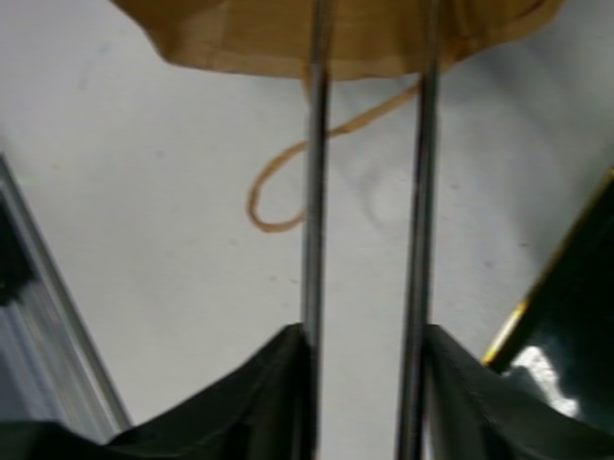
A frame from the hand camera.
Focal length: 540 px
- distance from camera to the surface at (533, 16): 178 mm
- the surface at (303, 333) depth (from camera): 133 mm
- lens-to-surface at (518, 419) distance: 78 mm
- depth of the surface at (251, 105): 327 mm
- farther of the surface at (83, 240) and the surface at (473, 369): the surface at (83, 240)
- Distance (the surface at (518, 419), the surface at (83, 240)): 397 mm
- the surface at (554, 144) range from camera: 232 mm
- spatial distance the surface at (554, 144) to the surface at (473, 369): 165 mm
